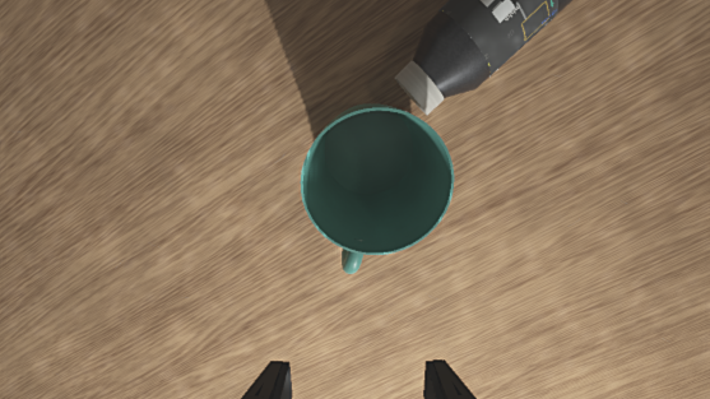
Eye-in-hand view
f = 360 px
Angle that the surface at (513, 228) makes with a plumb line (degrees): 90
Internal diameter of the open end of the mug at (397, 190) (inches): 2.9
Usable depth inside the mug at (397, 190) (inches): 3.1
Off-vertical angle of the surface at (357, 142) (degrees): 90
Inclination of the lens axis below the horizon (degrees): 70
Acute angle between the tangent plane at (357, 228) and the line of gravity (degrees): 4
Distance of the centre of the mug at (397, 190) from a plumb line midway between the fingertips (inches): 1.6
